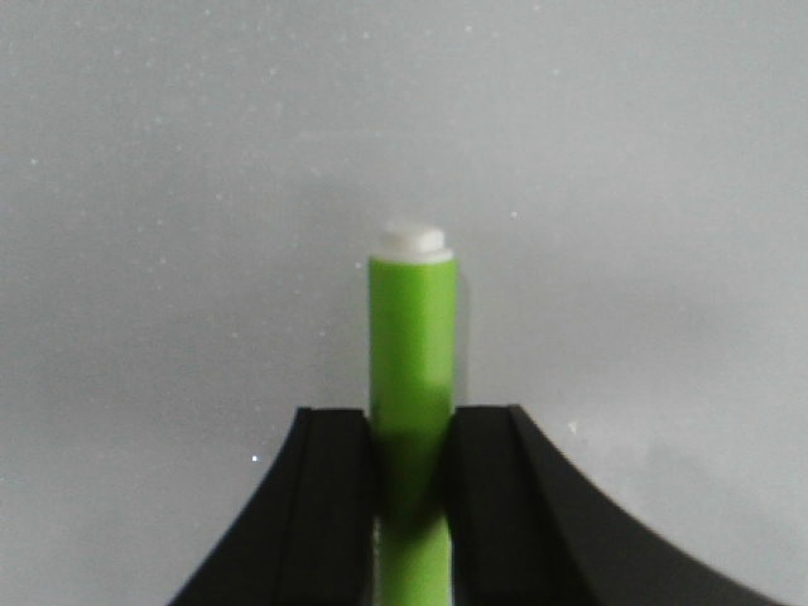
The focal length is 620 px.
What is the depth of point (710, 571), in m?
0.069
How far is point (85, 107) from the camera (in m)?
0.111
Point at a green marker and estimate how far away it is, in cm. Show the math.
Location: (413, 270)
Edges: (371, 415), (450, 415)
Apparent size = 450 - 371 = 79 px
Actual size: about 1.3 cm
Depth = focal length * actual size / apparent size = 620 * 1.3 / 79 = 10.2 cm
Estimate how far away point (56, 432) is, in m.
0.123
